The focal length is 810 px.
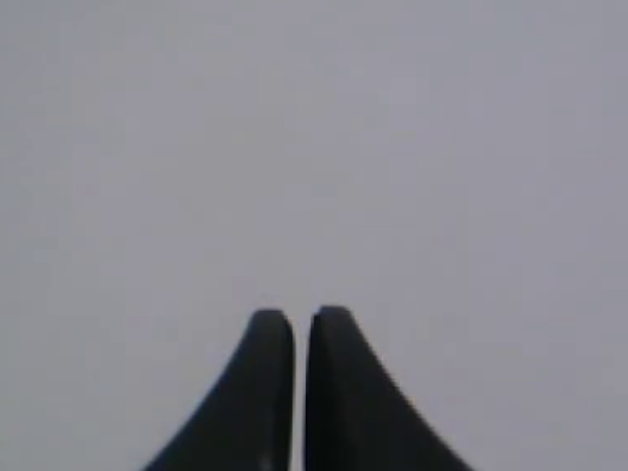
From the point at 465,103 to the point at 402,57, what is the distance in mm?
35

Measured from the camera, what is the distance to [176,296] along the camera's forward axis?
1.183 feet

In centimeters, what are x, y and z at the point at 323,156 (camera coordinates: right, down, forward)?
(0.4, -3.5, 36.1)

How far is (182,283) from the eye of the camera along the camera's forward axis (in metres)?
0.361

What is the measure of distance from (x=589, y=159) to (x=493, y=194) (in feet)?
0.143

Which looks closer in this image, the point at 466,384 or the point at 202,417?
the point at 202,417

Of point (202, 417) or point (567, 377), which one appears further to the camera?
point (567, 377)

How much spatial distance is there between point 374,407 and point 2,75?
337 mm

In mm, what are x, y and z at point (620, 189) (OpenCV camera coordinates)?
(131, -20, 349)

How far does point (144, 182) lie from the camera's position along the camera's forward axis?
14.41 inches

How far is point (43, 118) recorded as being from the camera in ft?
1.222

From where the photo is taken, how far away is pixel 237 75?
0.367 meters

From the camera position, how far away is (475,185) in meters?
0.354

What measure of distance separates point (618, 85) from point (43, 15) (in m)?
0.264

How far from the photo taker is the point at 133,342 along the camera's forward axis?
14.18 inches

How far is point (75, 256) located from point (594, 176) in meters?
0.230

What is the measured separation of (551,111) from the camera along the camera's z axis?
1.163 ft

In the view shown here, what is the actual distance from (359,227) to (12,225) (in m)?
0.156

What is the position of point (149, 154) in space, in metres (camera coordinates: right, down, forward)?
(-0.075, -0.037, 0.367)

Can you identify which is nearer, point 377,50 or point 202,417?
point 202,417

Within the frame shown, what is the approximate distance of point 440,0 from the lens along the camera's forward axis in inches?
14.29
